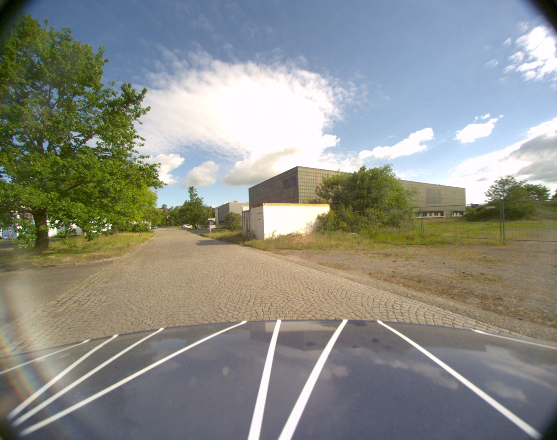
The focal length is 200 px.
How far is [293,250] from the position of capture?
10.3 metres

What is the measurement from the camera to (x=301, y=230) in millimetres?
14954

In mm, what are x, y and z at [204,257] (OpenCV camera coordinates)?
(-3739, 1766, 9701)

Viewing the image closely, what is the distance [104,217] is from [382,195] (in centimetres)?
1910

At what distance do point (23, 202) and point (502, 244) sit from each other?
742 inches

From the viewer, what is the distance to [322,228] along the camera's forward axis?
50.7 ft

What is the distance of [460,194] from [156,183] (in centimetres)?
8278

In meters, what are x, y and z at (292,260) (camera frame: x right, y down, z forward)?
(0.51, 1.59, 8.02)

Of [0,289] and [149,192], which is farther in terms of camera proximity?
[149,192]

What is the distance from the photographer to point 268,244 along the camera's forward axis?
12.0 metres

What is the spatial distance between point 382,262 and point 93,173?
12.7 m

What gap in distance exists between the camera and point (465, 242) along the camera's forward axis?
9365 millimetres

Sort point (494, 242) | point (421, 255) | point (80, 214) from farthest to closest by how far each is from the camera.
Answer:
point (494, 242)
point (80, 214)
point (421, 255)

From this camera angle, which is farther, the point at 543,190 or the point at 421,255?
the point at 543,190

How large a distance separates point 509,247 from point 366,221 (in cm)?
818

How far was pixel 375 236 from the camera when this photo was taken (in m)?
13.4

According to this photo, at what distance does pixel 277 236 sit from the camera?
45.9 ft

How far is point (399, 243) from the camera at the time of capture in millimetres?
11155

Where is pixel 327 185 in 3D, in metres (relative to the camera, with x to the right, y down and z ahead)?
(5.51, -4.24, 22.43)

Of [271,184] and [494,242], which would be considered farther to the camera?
[271,184]

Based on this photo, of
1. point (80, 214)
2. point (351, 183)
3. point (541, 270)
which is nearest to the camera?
point (541, 270)

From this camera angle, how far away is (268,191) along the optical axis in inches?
1664

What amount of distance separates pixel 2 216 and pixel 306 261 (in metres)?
10.7
